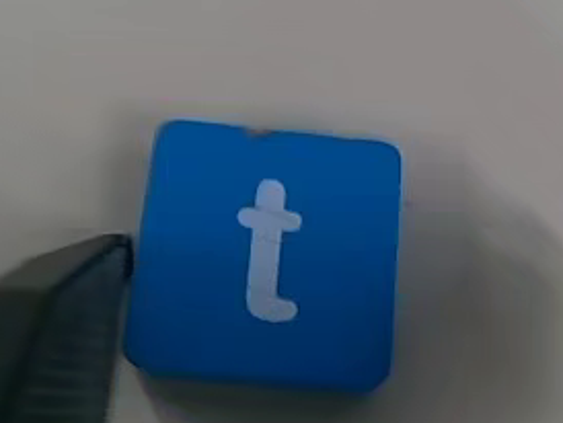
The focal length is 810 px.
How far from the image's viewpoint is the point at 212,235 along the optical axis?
0.104 metres

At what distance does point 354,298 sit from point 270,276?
0.011 meters

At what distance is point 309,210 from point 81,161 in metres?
0.035

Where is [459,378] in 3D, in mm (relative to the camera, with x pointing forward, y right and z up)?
(110, 24, -23)

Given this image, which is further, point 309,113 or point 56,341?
point 309,113

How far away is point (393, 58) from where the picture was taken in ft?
0.399

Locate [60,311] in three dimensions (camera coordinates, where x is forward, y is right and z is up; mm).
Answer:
(75, -20, -9)

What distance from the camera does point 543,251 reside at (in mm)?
115

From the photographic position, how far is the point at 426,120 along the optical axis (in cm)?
12.0

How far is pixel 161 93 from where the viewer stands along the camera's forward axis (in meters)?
0.120

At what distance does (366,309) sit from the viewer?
0.101m

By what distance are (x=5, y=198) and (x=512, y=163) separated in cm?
7.3

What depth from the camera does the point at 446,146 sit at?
119 mm

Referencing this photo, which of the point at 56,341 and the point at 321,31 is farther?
the point at 321,31

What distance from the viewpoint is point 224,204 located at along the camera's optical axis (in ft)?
0.343

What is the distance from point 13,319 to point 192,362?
30mm

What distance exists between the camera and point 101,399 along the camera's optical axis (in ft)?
0.280

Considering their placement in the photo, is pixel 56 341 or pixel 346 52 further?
pixel 346 52

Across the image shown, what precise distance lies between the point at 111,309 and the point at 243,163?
27 millimetres

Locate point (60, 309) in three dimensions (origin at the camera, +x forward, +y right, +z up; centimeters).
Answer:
(7.5, -2.0, -0.9)

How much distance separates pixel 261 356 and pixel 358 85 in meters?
0.045
